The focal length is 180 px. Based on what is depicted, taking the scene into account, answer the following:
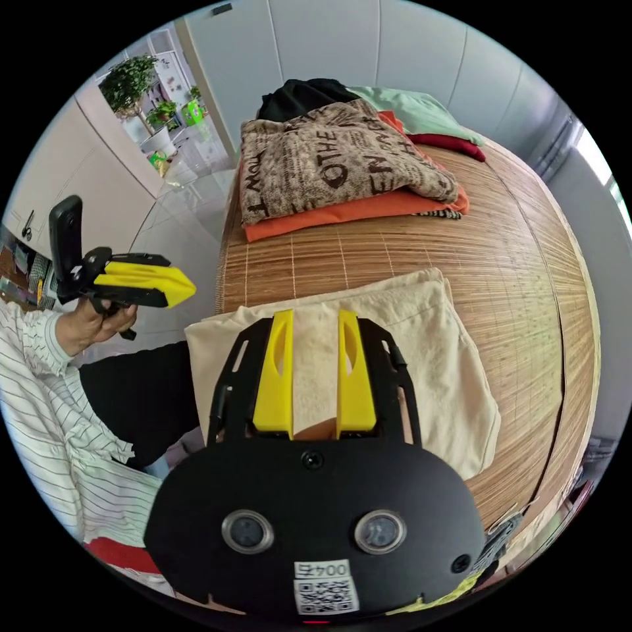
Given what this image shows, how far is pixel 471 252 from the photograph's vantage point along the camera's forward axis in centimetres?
23.9

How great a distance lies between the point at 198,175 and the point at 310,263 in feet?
6.623

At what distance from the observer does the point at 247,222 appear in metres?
0.215

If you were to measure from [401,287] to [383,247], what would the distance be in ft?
0.265

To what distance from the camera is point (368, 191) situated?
0.644 ft

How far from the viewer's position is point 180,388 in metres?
0.216

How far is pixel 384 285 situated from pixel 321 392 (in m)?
0.142

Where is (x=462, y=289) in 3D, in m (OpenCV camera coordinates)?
(0.222, -0.044, 0.226)

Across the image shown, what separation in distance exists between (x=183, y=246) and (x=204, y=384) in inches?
50.91

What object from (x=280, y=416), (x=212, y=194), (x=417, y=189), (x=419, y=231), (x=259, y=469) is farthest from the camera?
(x=212, y=194)

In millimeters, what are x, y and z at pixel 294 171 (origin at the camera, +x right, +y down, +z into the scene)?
(-29, -186, 187)

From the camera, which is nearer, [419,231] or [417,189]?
[417,189]

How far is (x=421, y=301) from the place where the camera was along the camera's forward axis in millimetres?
189

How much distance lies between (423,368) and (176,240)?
5.178ft

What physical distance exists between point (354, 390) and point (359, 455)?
0.092 feet

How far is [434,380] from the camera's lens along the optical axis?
190mm

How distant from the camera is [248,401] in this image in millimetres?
65

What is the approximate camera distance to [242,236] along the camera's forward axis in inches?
9.86

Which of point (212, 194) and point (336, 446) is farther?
point (212, 194)

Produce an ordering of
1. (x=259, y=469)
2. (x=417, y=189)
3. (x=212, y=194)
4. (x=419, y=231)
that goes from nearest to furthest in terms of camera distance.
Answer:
1. (x=259, y=469)
2. (x=417, y=189)
3. (x=419, y=231)
4. (x=212, y=194)

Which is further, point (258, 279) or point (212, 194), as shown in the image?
point (212, 194)

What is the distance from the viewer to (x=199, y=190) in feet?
3.825

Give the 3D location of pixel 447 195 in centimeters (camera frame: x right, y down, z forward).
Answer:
(19.2, -18.1, 19.2)
